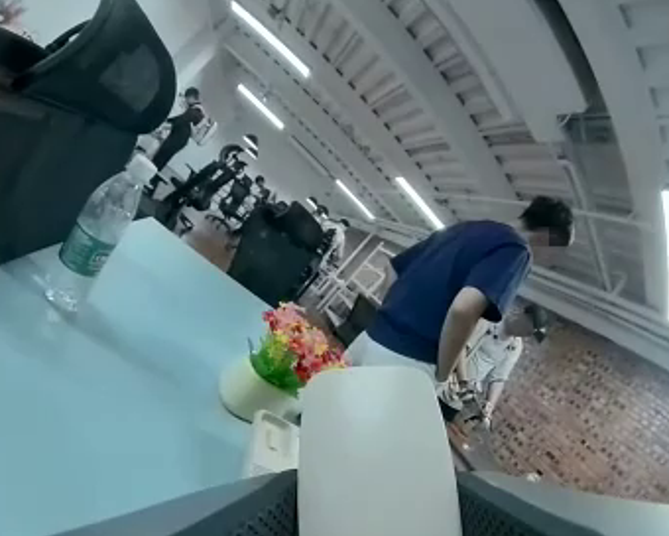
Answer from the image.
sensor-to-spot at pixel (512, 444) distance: 2.3 m
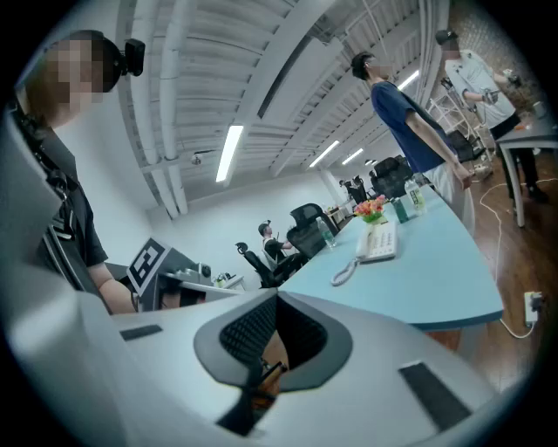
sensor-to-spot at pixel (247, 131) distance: 1.9 m
